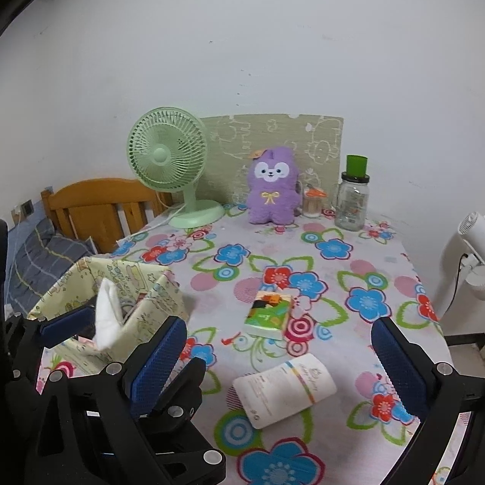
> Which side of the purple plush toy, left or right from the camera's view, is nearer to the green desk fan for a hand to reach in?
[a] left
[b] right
a
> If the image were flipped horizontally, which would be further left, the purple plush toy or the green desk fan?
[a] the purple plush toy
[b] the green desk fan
a
